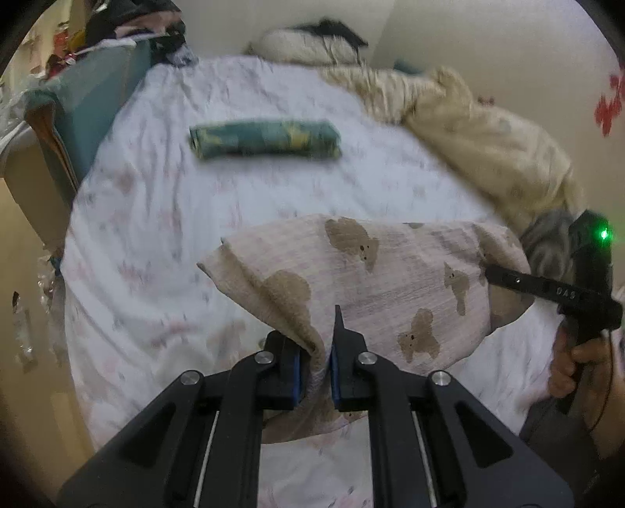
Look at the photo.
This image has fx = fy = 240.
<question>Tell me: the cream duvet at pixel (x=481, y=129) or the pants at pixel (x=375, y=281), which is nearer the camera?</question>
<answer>the pants</answer>
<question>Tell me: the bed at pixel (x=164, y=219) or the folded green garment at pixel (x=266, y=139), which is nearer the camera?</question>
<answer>the bed</answer>
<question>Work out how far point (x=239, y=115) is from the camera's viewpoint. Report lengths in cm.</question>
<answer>approx. 52.3 centimetres</answer>
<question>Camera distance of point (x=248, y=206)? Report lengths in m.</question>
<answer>approx. 0.357 metres</answer>
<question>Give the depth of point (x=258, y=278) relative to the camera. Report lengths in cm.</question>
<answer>approx. 10.0 centimetres</answer>
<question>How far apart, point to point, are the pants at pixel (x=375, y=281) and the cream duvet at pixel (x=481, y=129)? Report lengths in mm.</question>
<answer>approx. 748 millimetres</answer>
